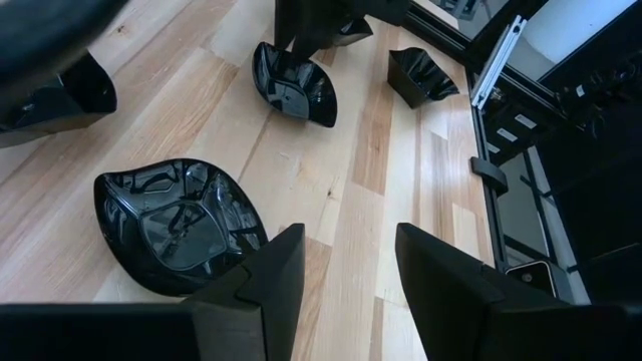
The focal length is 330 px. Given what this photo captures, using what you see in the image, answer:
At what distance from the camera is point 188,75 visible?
0.951ft

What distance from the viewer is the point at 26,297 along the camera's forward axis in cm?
16.6

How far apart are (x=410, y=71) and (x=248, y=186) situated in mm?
294

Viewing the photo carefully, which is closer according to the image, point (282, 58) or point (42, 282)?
point (42, 282)

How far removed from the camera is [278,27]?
0.32m

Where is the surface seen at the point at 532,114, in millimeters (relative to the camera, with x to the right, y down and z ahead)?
(403, -133, 621)

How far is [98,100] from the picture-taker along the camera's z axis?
21.1cm

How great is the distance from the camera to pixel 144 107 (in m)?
0.25

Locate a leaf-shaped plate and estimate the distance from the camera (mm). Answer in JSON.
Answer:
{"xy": [176, 226], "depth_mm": 193}

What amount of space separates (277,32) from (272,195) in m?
0.17

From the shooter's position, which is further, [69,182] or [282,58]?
[282,58]

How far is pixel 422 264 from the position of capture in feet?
0.28

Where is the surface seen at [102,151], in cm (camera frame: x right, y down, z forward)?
(-15.2, -2.2, 22.2)

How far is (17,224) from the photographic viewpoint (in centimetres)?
18.0

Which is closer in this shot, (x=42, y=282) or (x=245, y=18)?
(x=42, y=282)

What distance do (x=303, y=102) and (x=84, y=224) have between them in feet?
0.64

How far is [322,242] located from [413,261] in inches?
6.95

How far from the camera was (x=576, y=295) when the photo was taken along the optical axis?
183.0cm
